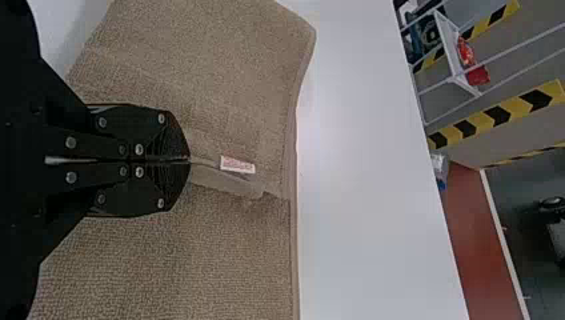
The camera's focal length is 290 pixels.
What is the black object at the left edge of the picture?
A robotic gripper
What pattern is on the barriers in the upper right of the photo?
They have yellow and black diagonal stripes.
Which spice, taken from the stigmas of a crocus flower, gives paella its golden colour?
Saffron
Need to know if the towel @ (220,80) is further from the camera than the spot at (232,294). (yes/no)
yes
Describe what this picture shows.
A black gripper is at the edge of a brown cloth lying on a white surface, with a workshop-like floor area visible to the right.
